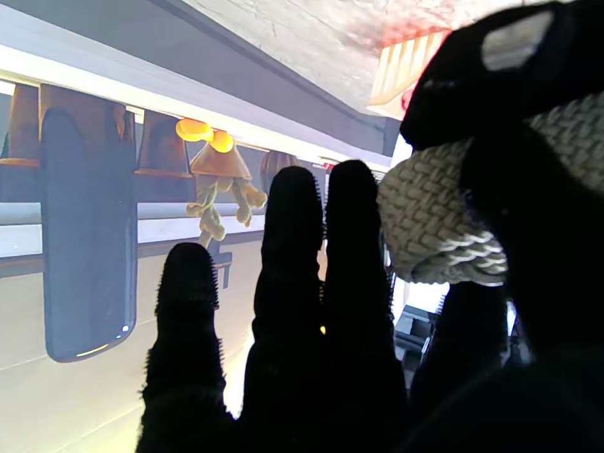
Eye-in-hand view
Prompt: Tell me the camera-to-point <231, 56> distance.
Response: The camera is 0.496 m from point <231, 56>.

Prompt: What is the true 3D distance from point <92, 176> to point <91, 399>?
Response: The distance is about 0.233 m.

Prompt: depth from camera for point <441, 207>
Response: 0.089 m or so.

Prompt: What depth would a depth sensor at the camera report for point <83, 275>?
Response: Around 0.363 m.

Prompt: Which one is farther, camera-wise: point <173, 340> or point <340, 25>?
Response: My answer is point <340, 25>.

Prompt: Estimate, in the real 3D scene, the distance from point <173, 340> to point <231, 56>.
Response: Somewhere around 0.474 m.

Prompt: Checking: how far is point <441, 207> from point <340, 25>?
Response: ~0.356 m

